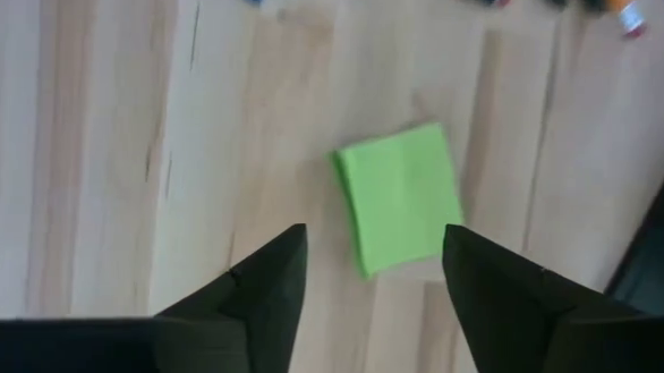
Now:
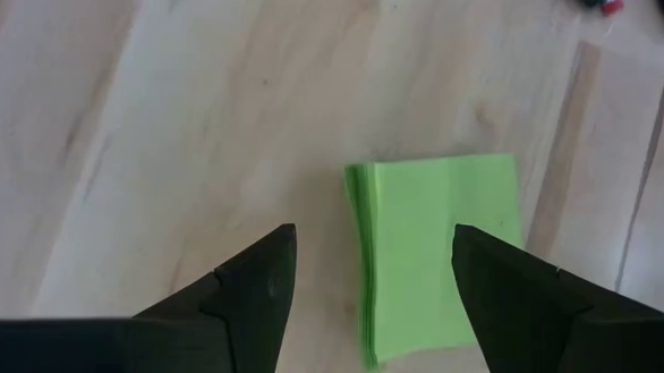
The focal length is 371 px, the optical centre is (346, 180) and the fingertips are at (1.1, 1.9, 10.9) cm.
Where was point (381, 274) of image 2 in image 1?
[363, 219]
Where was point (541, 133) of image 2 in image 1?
[463, 102]
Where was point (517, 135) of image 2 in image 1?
[446, 107]
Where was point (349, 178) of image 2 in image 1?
[333, 161]
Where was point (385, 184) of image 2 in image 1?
[356, 162]
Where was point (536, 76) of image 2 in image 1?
[455, 62]
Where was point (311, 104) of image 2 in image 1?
[298, 112]
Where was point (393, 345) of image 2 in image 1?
[379, 262]
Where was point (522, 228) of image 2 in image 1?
[456, 171]
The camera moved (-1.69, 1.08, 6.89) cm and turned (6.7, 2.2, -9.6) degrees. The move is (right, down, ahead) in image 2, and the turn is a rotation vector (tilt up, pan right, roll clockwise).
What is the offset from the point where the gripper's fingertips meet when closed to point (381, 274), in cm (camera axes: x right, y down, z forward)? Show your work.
In image 1: (363, 219)
Lens distortion: small
With the camera's turn undone = (363, 219) rotated by (-6.7, -2.2, 9.6) degrees = (338, 265)
Parallax in x = 338 − 381 = -43 px
Pixels from centre = 338 − 346 = -8 px
Depth = (focal length × move right − pixels from centre × move ahead) / parallax = (371 × (-1.69) − (-8) × 6.89) / (-43) = (-626.99 − (-55.12)) / (-43) = -571.87 / (-43) = 13.3 cm
Right of the camera = (x − centre x) × depth / focal length = (381 − 346) × 13.3 / 371 = 1.3 cm
Down from the camera = (y − centre y) × depth / focal length = (274 − 180) × 13.3 / 371 = 3.4 cm
From the fingertips = (right, down, depth) − fingertips = (1.3, 3.4, 13.3) − (1.1, 1.9, 10.9) = (0.2, 1.5, 2.4) cm
Between the fingers? no
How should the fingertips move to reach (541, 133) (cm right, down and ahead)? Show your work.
In image 1: (463, 102)
Lens distortion: small
With the camera's turn undone = (463, 102) rotated by (-6.7, -2.2, 9.6) degrees = (453, 166)
Parallax in x = 453 − 541 = -88 px
Pixels from centre = 453 − 346 = 107 px
Depth = (focal length × move right − pixels from centre × move ahead) / parallax = (371 × (-1.69) − 107 × 6.89) / (-88) = (-626.99 − 737.23) / (-88) = -1364.22 / (-88) = 15.5 cm
Right of the camera = (x − centre x) × depth / focal length = (541 − 346) × 15.5 / 371 = 8.1 cm
Down from the camera = (y − centre y) × depth / focal length = (133 − 180) × 15.5 / 371 = -2.0 cm
From the fingertips = (right, down, depth) − fingertips = (8.1, -2.0, 15.5) − (1.1, 1.9, 10.9) = (7.0, -3.9, 4.6) cm
Between the fingers? no
